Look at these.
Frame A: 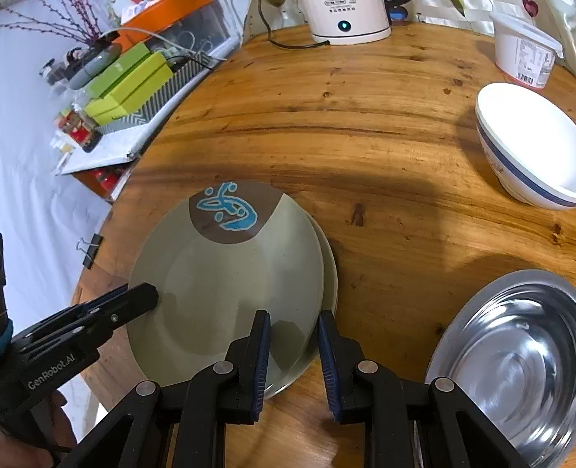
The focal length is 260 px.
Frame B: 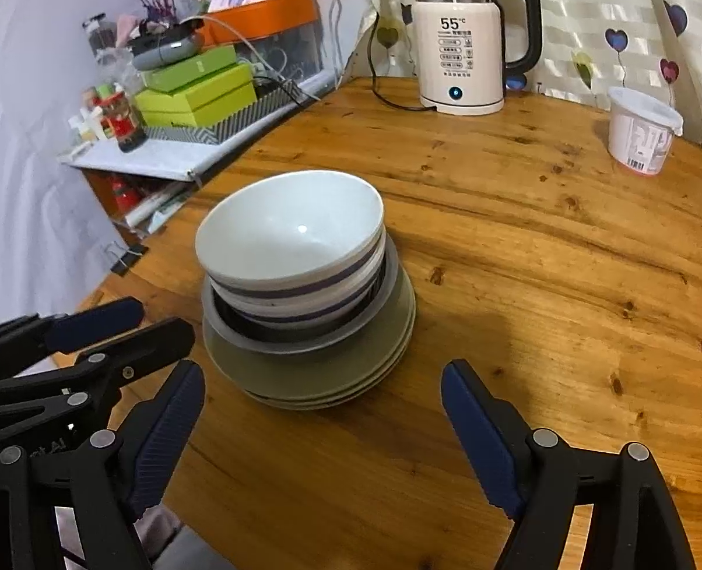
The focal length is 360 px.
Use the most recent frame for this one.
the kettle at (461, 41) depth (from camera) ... 0.403 m
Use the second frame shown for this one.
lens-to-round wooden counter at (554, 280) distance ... 0.266 m
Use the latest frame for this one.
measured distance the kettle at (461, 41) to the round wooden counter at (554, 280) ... 0.363 m
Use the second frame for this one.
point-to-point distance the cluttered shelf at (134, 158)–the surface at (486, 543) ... 0.808 m
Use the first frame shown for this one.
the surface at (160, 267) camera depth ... 0.171 m
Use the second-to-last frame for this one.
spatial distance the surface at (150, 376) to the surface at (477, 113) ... 0.279 m
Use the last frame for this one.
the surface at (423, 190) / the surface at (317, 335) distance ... 0.238 m
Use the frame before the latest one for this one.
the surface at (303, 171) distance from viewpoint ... 0.214 m
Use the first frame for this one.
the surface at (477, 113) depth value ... 0.121 m
